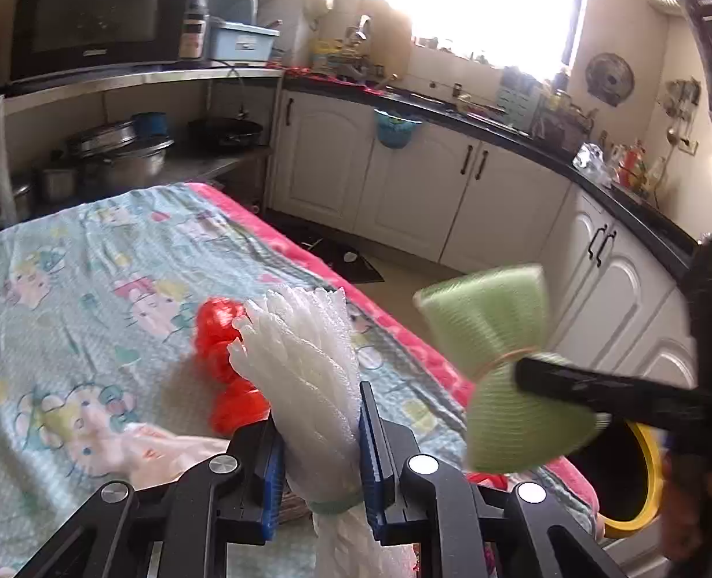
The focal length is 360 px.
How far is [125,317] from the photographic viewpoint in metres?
0.304

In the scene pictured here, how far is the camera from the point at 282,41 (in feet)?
4.698

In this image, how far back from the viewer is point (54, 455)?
6.73 inches

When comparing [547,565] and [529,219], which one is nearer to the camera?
[547,565]

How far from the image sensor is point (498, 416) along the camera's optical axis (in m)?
0.172

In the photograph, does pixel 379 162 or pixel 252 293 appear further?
pixel 379 162

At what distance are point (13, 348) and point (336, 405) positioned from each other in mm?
357

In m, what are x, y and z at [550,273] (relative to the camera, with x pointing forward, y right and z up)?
(1.273, 0.775, 0.071)

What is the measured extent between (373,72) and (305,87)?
497mm

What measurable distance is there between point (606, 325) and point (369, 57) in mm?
1610

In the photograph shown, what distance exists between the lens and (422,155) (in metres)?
1.354

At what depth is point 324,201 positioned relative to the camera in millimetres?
1573

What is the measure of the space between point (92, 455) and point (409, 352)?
317mm

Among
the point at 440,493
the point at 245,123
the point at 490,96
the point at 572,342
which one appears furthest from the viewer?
the point at 490,96

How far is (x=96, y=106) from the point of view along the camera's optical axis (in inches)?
33.00

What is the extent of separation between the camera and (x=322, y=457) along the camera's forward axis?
0.279 feet

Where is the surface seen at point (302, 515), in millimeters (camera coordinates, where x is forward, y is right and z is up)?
(200, -33, -149)
